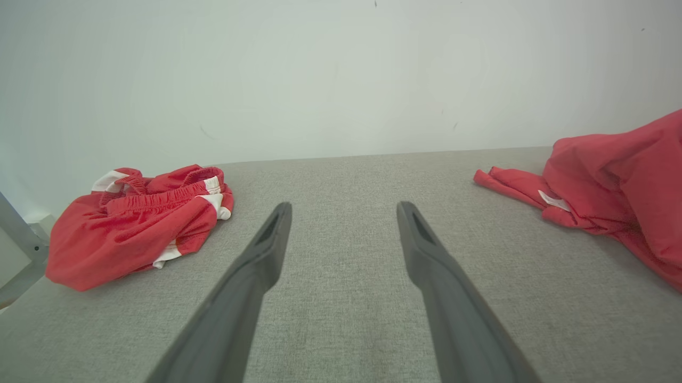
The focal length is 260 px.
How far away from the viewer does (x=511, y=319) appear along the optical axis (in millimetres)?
187

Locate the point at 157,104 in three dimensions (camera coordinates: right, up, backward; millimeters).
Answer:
(-425, 228, -570)

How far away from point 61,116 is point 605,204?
1.02m

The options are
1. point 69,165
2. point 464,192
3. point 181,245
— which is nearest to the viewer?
point 181,245

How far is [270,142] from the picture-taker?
2.023 feet

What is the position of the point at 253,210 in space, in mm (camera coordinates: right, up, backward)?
(-112, -9, -320)

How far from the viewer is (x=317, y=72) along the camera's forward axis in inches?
21.43

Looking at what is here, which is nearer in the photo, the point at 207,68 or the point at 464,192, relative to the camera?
the point at 464,192

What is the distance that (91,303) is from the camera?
22.1 cm

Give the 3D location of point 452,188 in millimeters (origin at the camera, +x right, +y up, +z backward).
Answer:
(140, 19, -328)

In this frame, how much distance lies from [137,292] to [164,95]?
51.3 centimetres

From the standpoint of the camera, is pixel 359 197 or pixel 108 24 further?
pixel 108 24

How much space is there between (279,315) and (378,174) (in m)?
0.24

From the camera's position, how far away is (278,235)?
0.290 ft

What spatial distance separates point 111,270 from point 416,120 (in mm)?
591

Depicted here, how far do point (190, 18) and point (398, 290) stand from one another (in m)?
0.63

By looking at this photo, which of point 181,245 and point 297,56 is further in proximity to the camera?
point 297,56

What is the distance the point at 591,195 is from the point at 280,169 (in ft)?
1.29

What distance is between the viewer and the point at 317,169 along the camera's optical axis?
40.8cm

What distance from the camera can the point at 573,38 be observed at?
1.660ft

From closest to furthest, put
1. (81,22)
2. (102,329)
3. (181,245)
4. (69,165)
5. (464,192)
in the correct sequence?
1. (102,329)
2. (181,245)
3. (464,192)
4. (81,22)
5. (69,165)

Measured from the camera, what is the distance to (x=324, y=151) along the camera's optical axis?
630 mm

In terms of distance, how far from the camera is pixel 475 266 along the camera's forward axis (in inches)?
8.86
